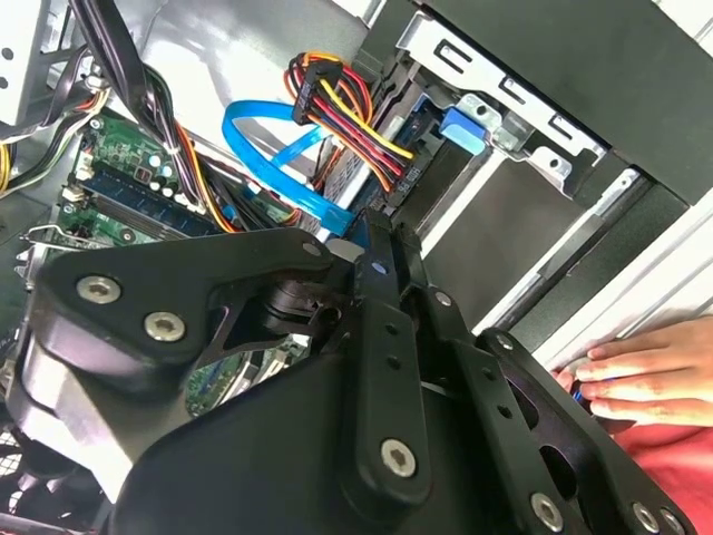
| depth of the surface at (114, 304) (centimetres) | 7.1 |
| depth of the surface at (557, 293) (centimetres) | 17.8 |
| depth of the surface at (396, 108) (centimetres) | 17.9 |
